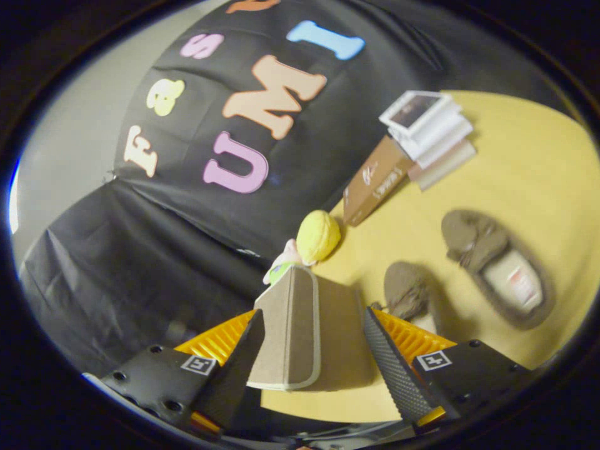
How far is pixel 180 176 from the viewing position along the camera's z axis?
1.010 metres

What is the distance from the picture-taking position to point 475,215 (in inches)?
7.93

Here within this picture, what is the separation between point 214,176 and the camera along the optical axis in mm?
995

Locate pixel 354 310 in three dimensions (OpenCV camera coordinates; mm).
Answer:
(106, 193, 362)

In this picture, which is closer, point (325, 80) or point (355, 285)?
point (355, 285)

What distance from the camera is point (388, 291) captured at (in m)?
0.275

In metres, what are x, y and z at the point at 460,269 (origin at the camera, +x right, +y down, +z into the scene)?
(0.239, 0.075, 0.230)

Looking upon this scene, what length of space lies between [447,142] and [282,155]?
0.707 metres

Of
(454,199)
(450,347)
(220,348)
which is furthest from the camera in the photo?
(454,199)

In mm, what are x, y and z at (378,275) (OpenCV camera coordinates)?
(163, 121, 396)

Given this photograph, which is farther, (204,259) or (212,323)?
(204,259)

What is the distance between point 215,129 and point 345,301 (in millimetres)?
972

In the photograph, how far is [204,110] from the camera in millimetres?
762

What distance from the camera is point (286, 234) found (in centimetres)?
115.9

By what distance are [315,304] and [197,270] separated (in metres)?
0.870

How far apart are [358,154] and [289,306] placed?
2.575 feet

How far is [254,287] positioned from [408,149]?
105.7 cm

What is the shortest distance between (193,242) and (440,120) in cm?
123.1

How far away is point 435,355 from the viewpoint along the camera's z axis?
0.056m

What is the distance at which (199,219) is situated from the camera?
1.124 meters

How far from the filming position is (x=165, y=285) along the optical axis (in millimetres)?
773

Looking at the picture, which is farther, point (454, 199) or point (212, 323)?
point (212, 323)

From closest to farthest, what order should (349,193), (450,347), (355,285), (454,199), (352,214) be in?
(450,347), (454,199), (355,285), (352,214), (349,193)
